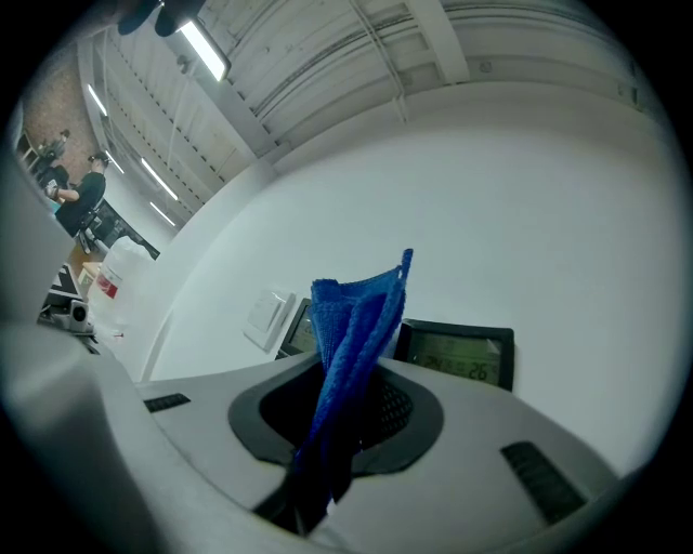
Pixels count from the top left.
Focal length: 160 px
Along the viewing direction, how far away is the spot at (273, 293)?
A. 13cm
B. 7cm
C. 24cm
C
From the camera's point of view, which is nearer: the spot at (450, 165) or the spot at (267, 167)?
A. the spot at (450, 165)
B. the spot at (267, 167)
A
Under 10cm from the camera, the spot at (329, 226)?
A. Yes
B. No
B
the depth at the spot at (270, 148)?
A. 147cm
B. 72cm
A
